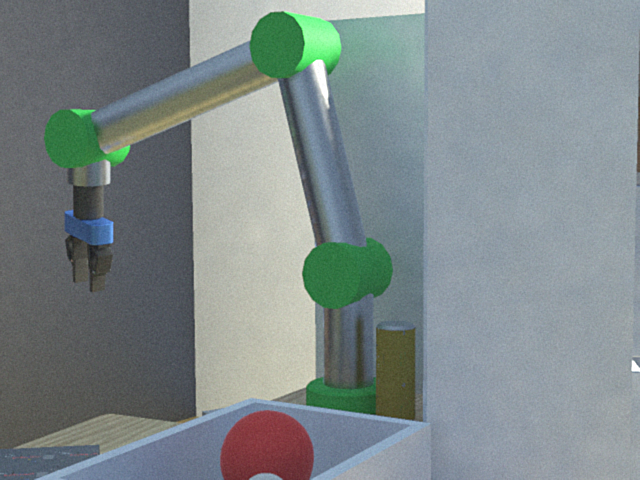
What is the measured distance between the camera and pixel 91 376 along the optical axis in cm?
441.6

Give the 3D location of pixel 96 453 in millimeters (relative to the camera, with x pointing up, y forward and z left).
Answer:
(-198, 975, 207)

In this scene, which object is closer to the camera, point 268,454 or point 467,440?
point 268,454

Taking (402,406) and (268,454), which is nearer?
(268,454)

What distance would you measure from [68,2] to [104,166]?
2.765 meters

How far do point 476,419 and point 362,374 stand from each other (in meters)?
0.506

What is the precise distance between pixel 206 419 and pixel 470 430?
0.246 metres

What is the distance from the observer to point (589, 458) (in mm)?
963

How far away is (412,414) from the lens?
1.419 metres

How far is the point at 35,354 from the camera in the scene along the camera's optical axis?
418.6 cm

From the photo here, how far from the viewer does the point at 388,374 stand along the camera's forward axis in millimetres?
1405

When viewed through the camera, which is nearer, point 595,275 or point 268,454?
point 268,454

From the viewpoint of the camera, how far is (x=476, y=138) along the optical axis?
95.0cm

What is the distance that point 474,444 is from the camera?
97.6 centimetres

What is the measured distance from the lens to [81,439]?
1.352 meters

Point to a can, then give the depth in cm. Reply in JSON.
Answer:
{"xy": [395, 369], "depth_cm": 140.2}

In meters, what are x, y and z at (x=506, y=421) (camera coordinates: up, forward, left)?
(-0.167, 0.970, -0.172)

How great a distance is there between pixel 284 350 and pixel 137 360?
2.136 ft
